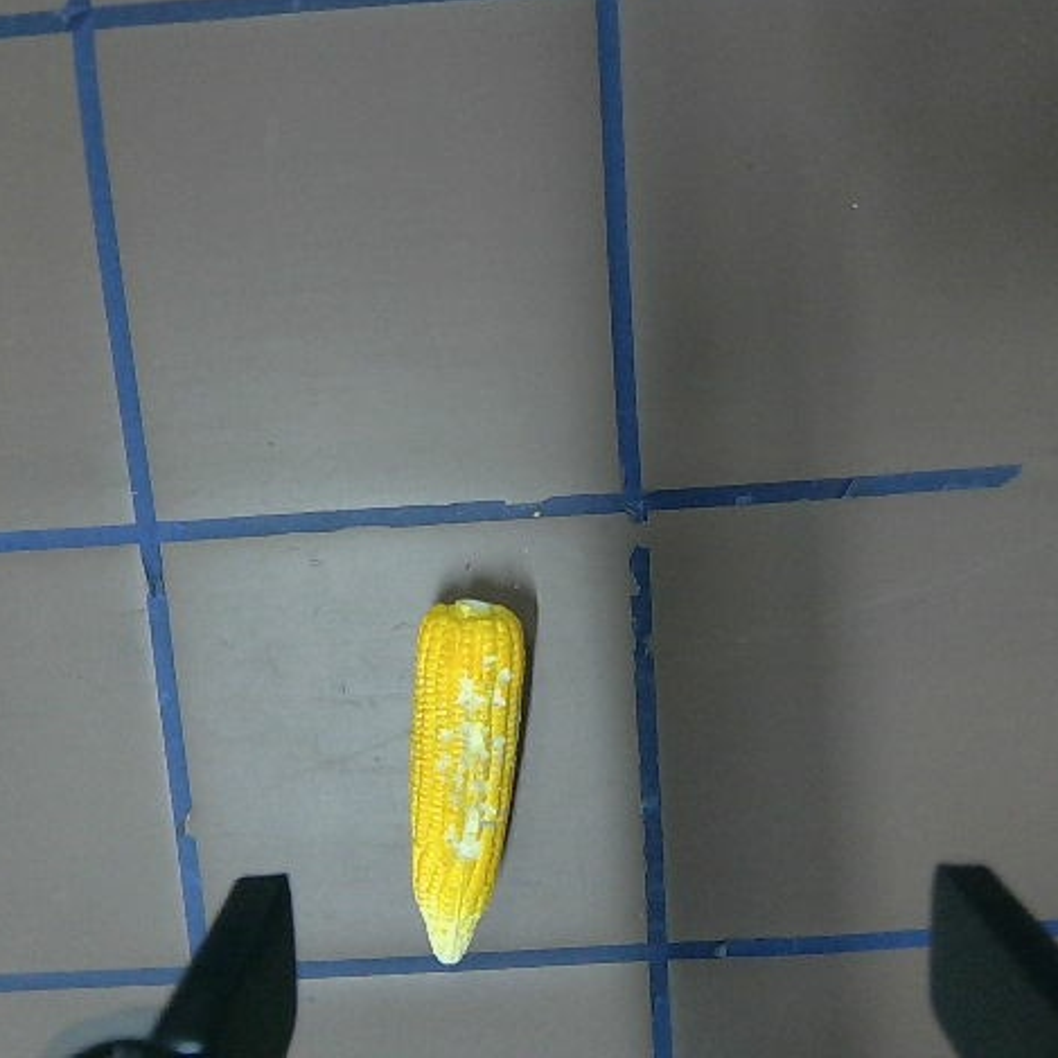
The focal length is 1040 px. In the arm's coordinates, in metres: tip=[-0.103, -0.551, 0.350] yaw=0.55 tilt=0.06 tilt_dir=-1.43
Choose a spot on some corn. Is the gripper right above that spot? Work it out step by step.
Corn: pixel (468, 646)
Where the gripper would land: (565, 525)
Gap right in the picture ~ -0.046 m
Gap up in the picture ~ -0.049 m
Picture right, in the arm's axes = (cos(yaw), sin(yaw)) = (cos(0.55), sin(0.55)) = (0.853, 0.523)
Picture up, in the arm's axes = (-sin(yaw), cos(yaw)) = (-0.523, 0.853)
Move = gap right * picture right + gap up * picture up = -0.046 * (0.853, 0.523) + (-0.049) * (-0.523, 0.853) = (-0.014, -0.066) m
New position = tip + move = (-0.103, -0.551) + (-0.014, -0.066) = (-0.117, -0.617) m
Distance to move = sqrt((-0.014)**2 + (-0.066)**2) = 0.067 m
Lined up (within 0.02 m)? 0.067 >= 0.02, so no
